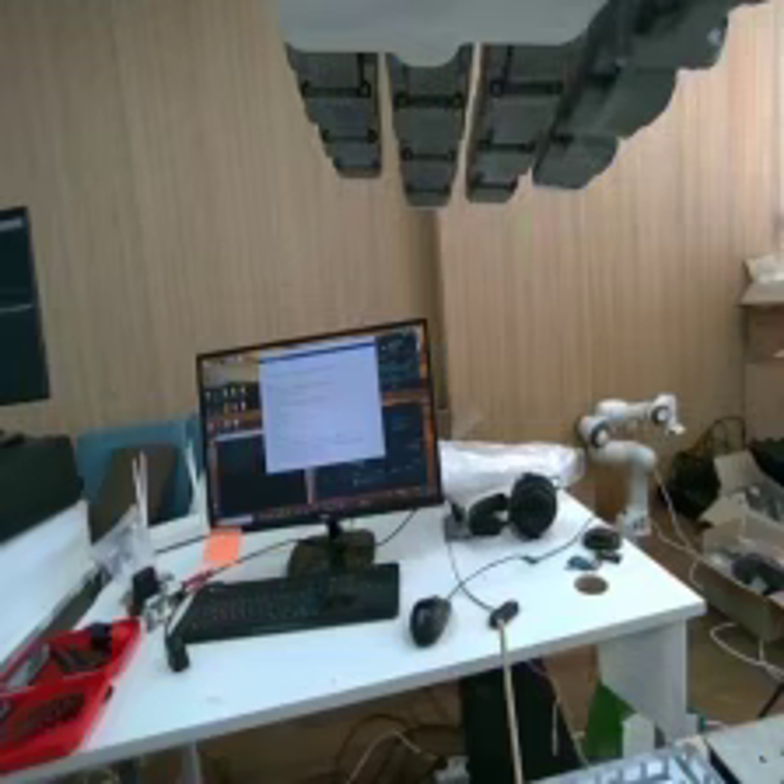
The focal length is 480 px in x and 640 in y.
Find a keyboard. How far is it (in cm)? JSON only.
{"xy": [218, 610], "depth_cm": 94.1}
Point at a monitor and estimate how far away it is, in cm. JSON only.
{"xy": [341, 425], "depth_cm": 107.9}
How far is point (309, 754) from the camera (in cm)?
165.7
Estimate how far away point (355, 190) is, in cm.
267.1
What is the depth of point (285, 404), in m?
1.079
